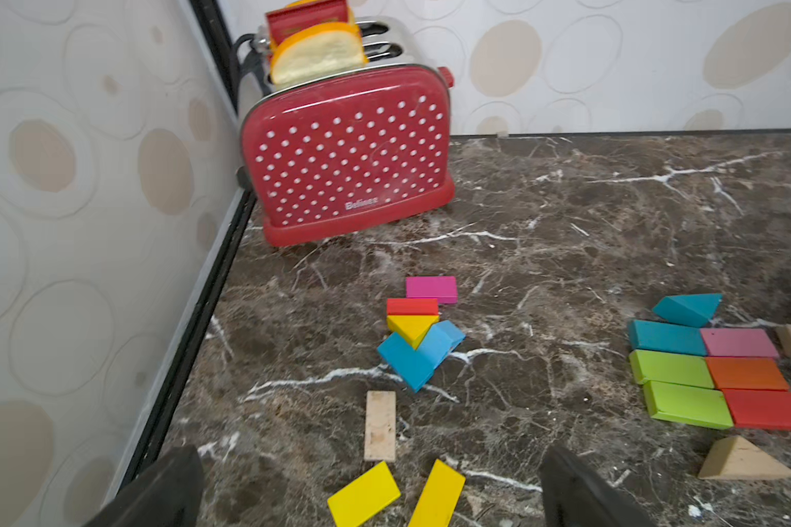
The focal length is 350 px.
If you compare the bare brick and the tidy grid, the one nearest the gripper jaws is the bare brick.
